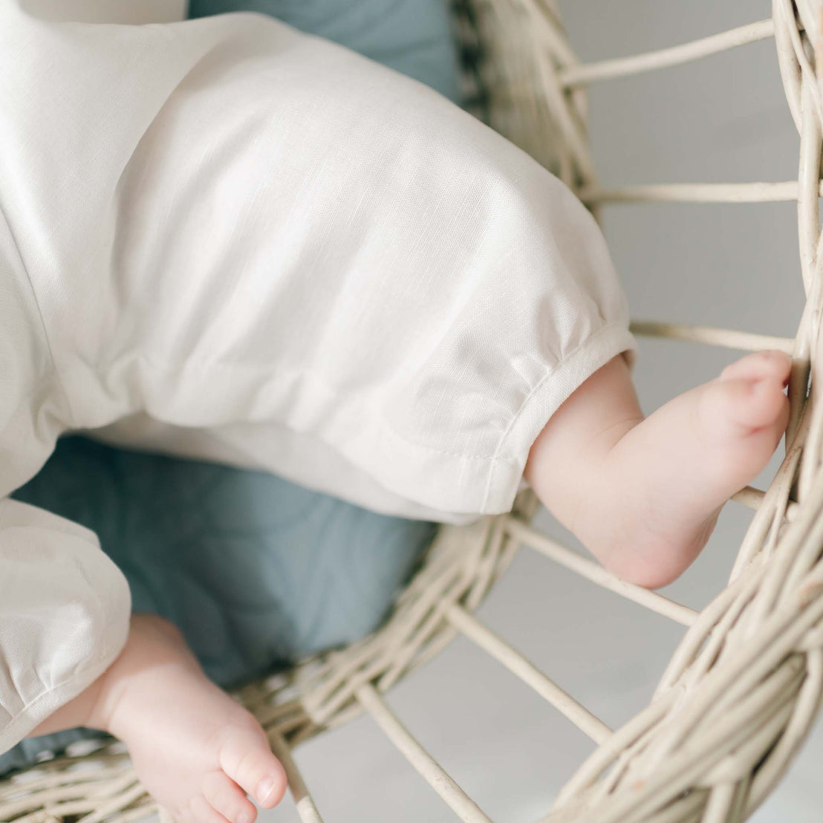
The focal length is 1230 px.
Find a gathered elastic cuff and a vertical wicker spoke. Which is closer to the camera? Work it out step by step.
Gathered elastic cuff: pixel (547, 406), depth ≈ 42.5 cm
Vertical wicker spoke: pixel (668, 54), depth ≈ 47.4 cm
Compare the depths: 42.5 < 47.4
Answer: gathered elastic cuff
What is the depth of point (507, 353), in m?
0.426
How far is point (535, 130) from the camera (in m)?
0.549
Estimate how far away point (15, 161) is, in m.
0.415
